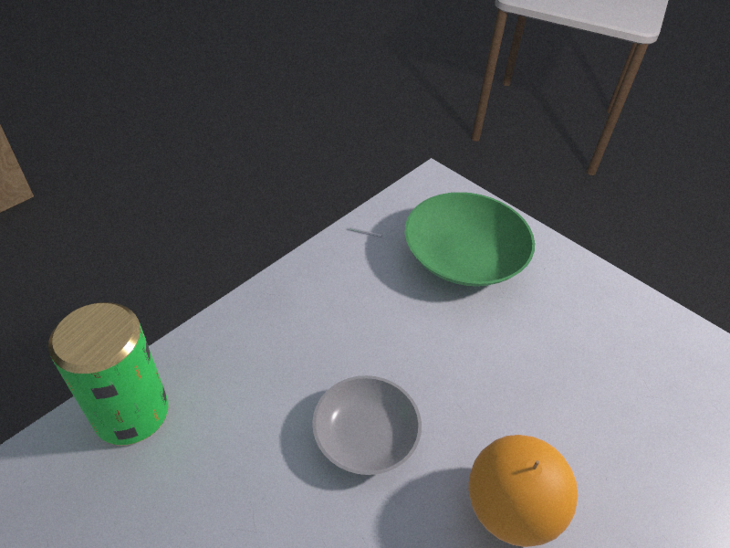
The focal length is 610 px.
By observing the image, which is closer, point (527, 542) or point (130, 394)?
point (527, 542)

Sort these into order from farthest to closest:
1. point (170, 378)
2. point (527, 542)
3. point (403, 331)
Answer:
point (403, 331), point (170, 378), point (527, 542)

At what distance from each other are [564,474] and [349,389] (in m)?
0.200

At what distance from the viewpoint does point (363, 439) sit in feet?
1.781

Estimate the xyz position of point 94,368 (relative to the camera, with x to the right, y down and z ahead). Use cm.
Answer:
(-19.6, 6.9, 44.5)

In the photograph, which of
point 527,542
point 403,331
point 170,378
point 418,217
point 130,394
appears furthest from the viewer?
point 418,217

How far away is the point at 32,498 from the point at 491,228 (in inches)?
20.90

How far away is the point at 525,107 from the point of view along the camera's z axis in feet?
7.078

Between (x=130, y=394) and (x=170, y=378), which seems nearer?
(x=130, y=394)

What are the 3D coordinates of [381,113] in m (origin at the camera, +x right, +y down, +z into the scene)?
(0.058, -0.546, 2.091)

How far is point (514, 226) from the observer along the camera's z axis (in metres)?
0.709

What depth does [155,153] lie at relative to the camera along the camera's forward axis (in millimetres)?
1890

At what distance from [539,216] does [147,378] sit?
147.3 cm

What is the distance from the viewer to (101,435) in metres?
0.522

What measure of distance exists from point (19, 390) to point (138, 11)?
5.834ft

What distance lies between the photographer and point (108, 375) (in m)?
0.454

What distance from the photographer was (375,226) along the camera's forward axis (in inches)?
28.82

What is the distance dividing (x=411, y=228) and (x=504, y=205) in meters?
0.117

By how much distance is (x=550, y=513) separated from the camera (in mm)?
444

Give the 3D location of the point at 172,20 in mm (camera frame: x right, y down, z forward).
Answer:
(-771, -1017, 2464)

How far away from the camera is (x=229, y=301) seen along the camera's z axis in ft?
2.116

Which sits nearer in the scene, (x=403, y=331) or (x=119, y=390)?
(x=119, y=390)

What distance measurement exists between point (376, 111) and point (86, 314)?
1.743 meters
